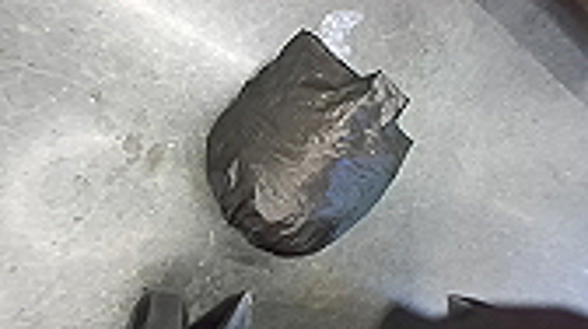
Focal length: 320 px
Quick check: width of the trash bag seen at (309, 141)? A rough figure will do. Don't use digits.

thirty centimetres

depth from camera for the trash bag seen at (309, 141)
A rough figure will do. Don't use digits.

forty-two centimetres

